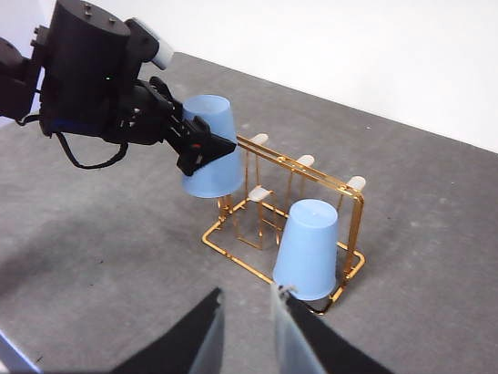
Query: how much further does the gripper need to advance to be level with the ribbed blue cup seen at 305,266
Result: Approximately 0.323m.
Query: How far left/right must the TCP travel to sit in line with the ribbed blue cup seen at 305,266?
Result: Right: 0.059m.
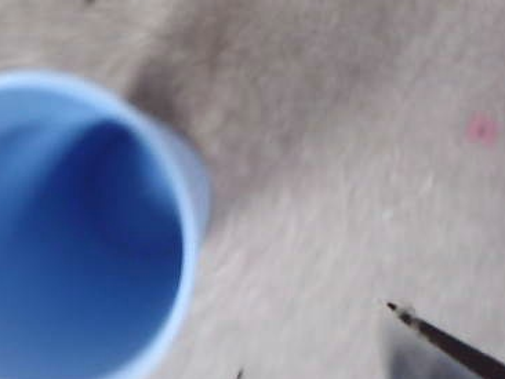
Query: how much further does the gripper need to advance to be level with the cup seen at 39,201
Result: Approximately 0.105m.
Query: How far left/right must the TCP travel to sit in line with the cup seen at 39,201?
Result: Left: 0.053m.
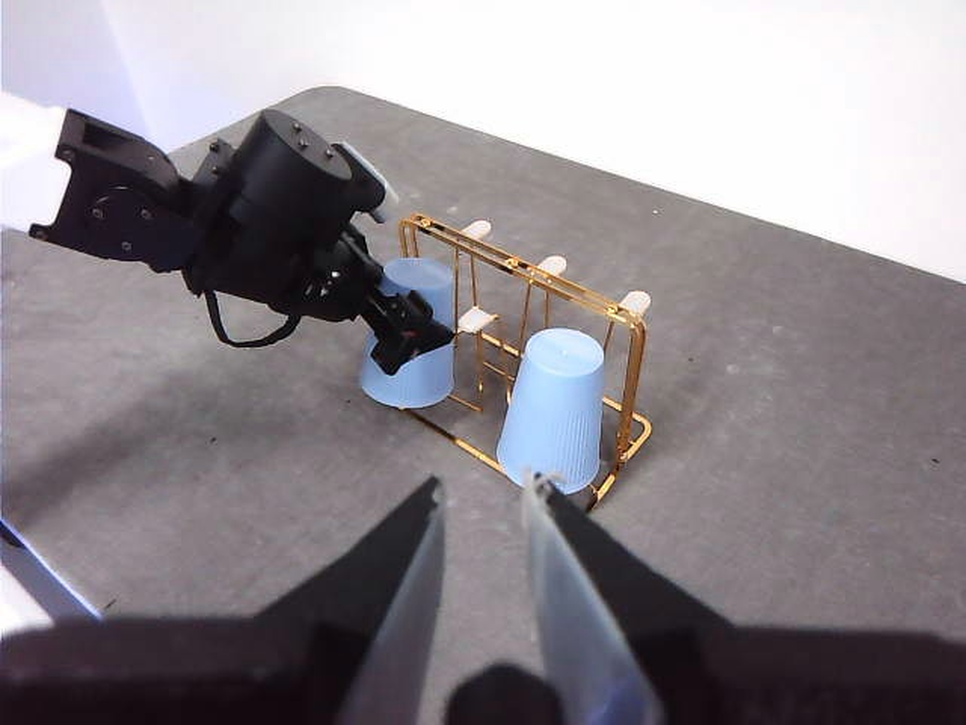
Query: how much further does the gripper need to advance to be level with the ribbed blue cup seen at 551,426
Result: Approximately 0.323m.
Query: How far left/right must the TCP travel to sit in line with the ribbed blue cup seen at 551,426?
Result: Right: 0.039m.
